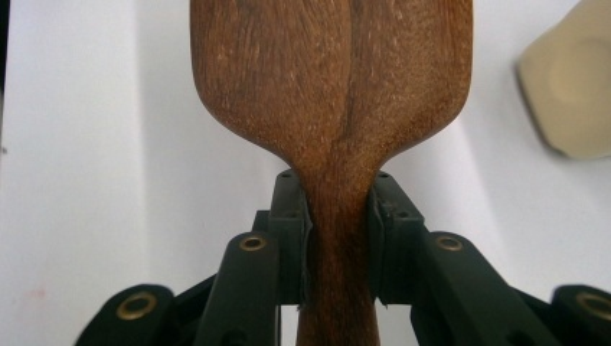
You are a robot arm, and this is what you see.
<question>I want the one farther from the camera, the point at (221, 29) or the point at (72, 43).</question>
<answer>point at (72, 43)</answer>
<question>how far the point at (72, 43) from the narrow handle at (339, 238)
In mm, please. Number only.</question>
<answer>192</answer>
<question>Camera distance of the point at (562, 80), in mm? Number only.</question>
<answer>175</answer>
